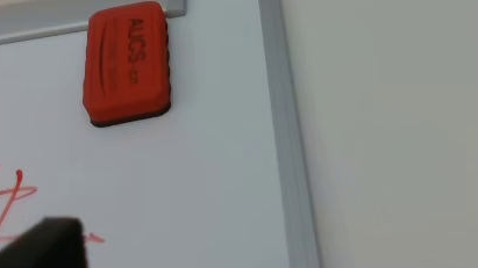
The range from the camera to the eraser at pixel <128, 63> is 50.9 cm.
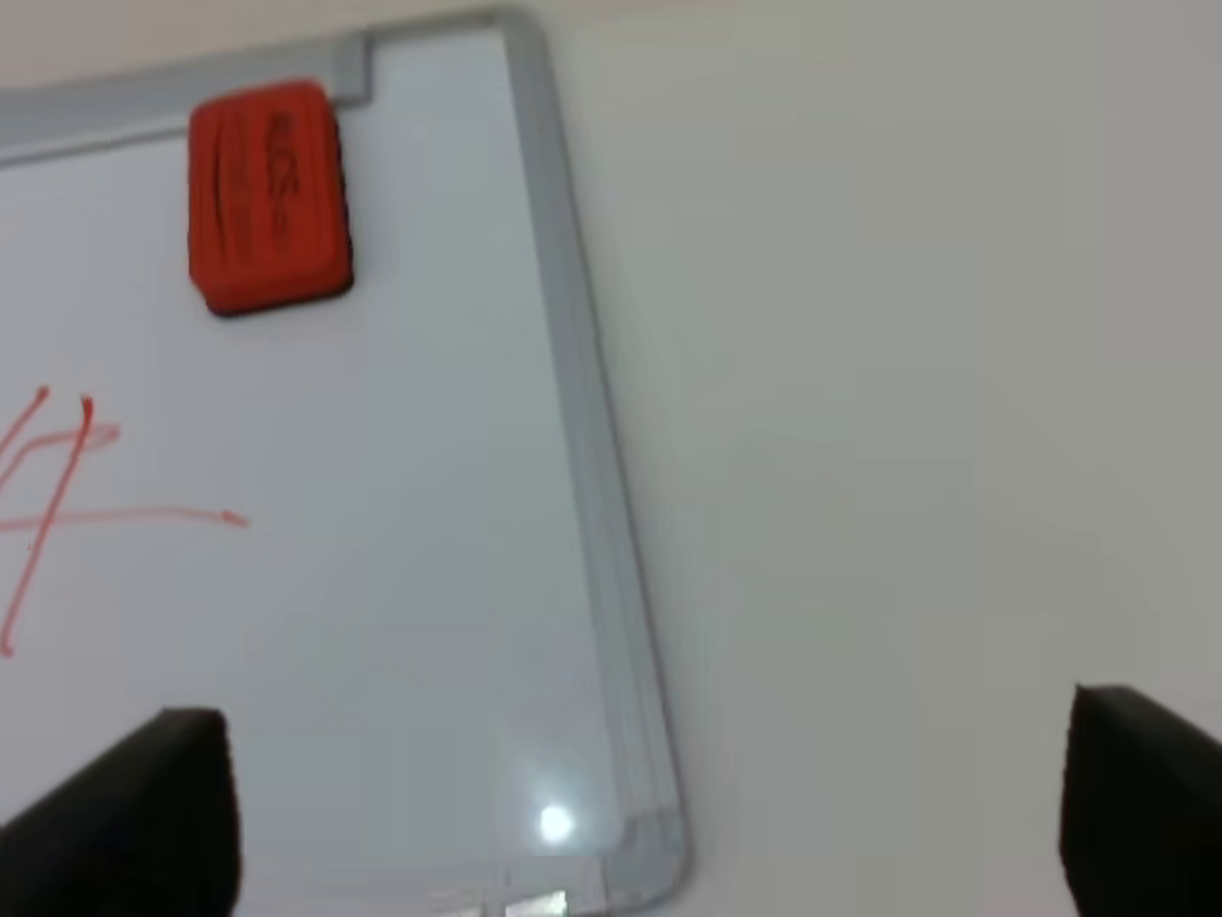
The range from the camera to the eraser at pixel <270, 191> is 44.6 cm.
